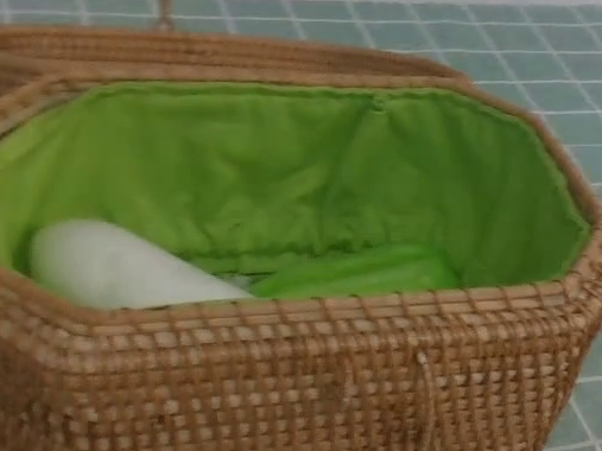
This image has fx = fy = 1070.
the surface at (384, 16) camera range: 86.1 cm
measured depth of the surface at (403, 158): 51.4 cm
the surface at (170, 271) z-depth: 44.8 cm
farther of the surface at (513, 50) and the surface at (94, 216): the surface at (513, 50)
